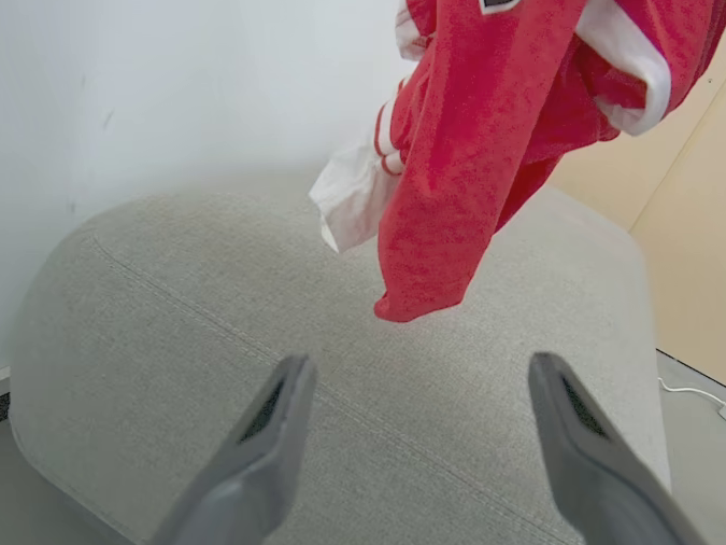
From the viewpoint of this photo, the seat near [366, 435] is 35.4cm away.
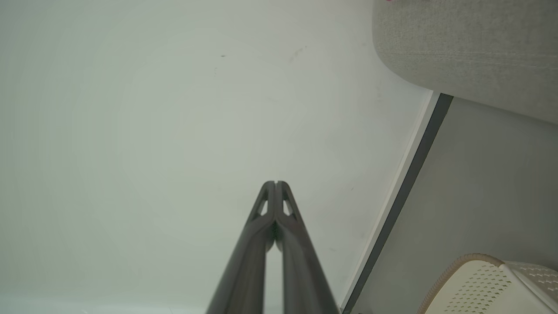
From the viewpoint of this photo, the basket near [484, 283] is 37.2cm away.
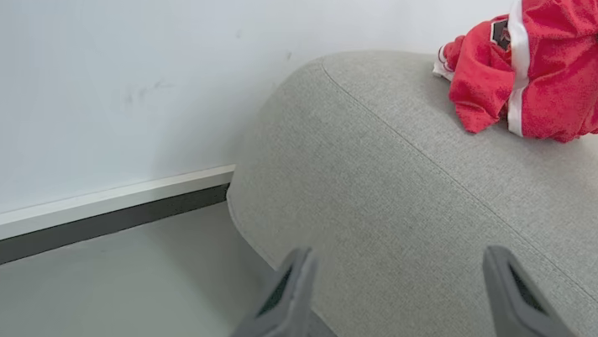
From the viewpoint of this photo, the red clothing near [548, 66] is 38.1cm away.
